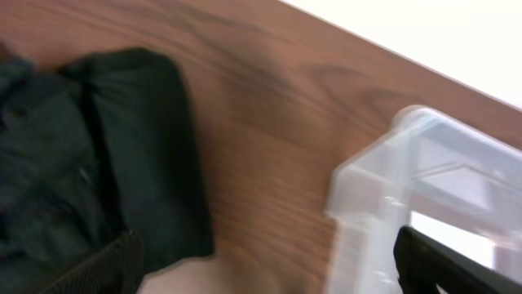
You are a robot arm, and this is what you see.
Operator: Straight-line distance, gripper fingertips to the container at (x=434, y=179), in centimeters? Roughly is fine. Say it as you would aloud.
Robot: Twenty-eight centimetres
